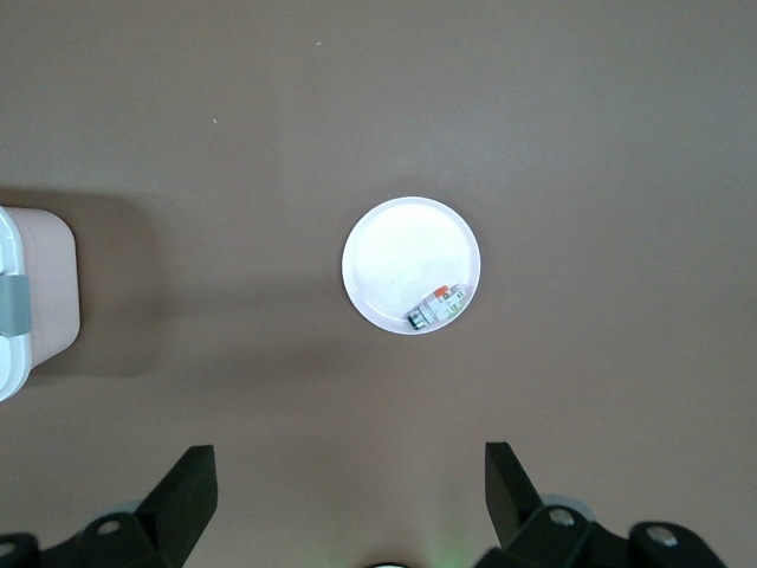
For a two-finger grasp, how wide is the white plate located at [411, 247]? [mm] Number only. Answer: 183
